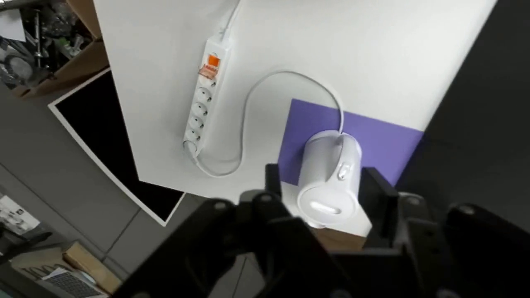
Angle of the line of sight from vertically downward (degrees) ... 40
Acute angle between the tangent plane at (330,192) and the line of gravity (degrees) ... 87
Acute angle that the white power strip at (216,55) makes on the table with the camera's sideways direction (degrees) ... 69
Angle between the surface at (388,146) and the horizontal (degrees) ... 0
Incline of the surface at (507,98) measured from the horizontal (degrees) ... 1
